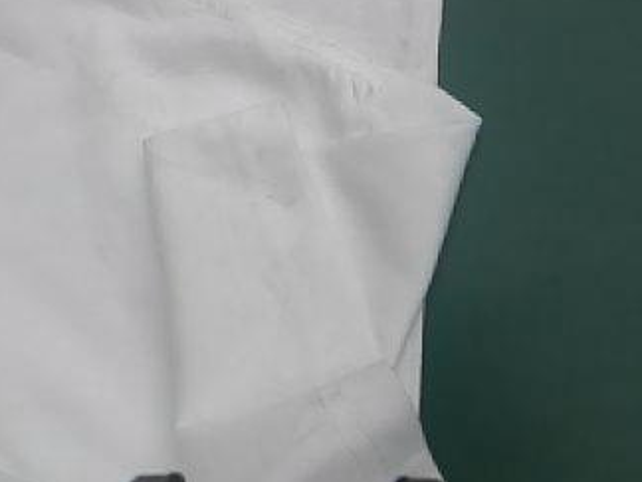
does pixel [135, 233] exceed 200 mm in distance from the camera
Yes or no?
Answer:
Yes
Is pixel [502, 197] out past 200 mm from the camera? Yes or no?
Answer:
Yes
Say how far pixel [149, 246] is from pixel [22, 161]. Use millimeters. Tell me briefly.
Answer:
My estimate is 51 mm.
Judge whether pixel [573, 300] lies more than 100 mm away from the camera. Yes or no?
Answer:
Yes
